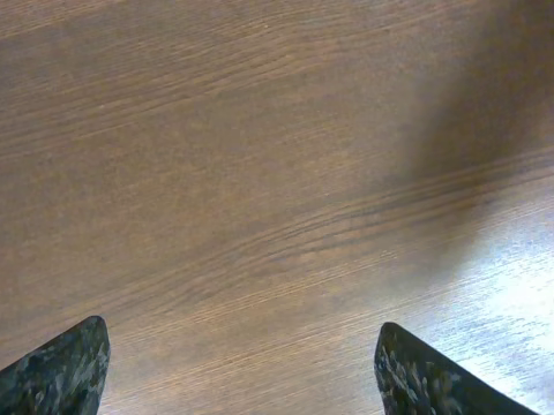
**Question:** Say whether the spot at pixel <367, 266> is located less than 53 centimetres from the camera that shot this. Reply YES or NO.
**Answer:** YES

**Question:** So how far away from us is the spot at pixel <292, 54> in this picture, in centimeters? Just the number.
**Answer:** 34.3

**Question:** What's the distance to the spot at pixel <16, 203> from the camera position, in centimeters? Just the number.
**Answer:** 31.1

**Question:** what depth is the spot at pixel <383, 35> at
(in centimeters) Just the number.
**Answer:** 35.5

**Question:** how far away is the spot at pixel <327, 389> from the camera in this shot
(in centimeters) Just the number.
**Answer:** 34.6

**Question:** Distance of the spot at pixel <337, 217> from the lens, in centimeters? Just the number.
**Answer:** 34.8

